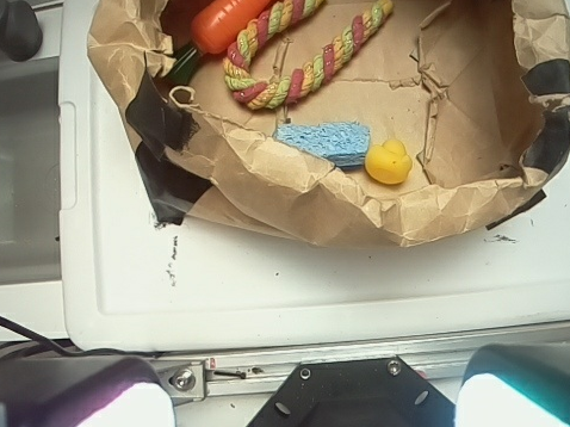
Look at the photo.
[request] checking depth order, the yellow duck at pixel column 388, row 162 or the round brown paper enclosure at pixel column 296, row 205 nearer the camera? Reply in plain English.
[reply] In the comparison between the yellow duck at pixel column 388, row 162 and the round brown paper enclosure at pixel column 296, row 205, the closer to the camera is the round brown paper enclosure.
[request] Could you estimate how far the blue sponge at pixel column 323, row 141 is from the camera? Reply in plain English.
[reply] The blue sponge at pixel column 323, row 141 lies at roughly 27.1 cm from the camera.
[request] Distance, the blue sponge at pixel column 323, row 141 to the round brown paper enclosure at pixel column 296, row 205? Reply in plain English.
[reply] The real-world distance between the blue sponge at pixel column 323, row 141 and the round brown paper enclosure at pixel column 296, row 205 is approximately 9.5 cm.
